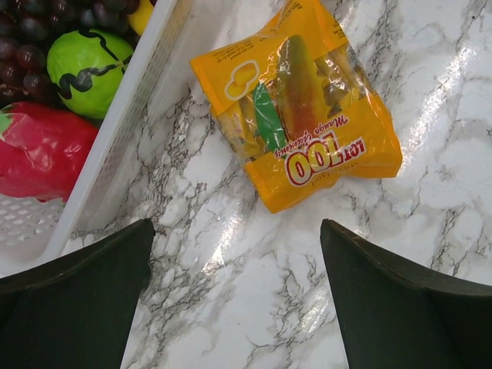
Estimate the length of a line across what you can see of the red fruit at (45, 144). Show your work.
True span ≈ 8.1 cm
Opposite edges: (33, 196), (55, 109)
Span in the image = √((55 - 33)² + (196 - 109)²) = 90 px
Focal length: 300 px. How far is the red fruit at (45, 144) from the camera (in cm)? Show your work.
Distance from the camera = focal length · true span / span in the image = 300 · 8.1 / 90 = 27.0 cm
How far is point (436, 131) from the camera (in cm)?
30.2
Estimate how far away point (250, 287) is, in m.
0.332
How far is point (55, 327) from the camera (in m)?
0.077
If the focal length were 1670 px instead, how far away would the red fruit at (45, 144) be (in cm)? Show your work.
Distance from the camera = focal length · true span / span in the image = 1670 · 8.1 / 90 = 150.3 cm
